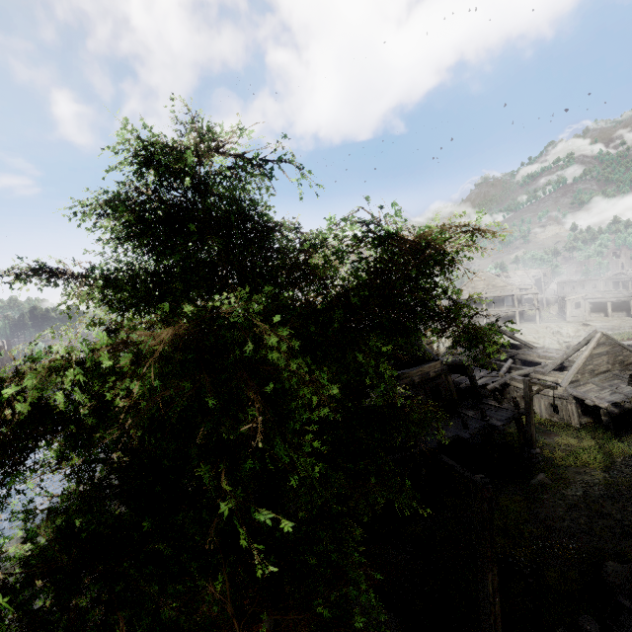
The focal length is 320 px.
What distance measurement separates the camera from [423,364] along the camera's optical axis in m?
18.7

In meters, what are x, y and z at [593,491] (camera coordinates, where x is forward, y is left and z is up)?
(13.43, -11.81, -7.45)

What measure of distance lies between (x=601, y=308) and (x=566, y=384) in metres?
32.9

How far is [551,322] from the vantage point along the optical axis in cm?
4581

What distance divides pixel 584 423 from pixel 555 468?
8.57m

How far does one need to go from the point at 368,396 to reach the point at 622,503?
1195 cm

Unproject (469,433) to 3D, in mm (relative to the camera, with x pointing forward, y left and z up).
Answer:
(15672, -7616, -5803)

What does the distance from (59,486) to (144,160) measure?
35295 mm

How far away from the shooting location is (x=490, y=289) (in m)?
50.8

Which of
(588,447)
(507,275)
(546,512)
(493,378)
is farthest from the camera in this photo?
(507,275)

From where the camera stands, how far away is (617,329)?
129ft

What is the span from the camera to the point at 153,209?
4.42m

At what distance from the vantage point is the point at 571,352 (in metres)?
24.0

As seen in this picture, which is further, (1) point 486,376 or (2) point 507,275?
(2) point 507,275

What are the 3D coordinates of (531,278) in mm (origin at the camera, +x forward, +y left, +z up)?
(64875, -44297, 7603)

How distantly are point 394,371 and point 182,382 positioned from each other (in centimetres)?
274

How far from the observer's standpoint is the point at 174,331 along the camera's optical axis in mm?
2943

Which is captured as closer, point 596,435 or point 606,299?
point 596,435

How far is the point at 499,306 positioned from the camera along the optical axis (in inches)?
1981

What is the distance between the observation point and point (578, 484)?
46.6ft

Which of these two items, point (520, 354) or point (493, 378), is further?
point (520, 354)

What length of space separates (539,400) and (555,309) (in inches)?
1676

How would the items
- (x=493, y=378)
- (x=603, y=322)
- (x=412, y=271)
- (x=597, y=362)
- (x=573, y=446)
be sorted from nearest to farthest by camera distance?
1. (x=412, y=271)
2. (x=573, y=446)
3. (x=597, y=362)
4. (x=493, y=378)
5. (x=603, y=322)
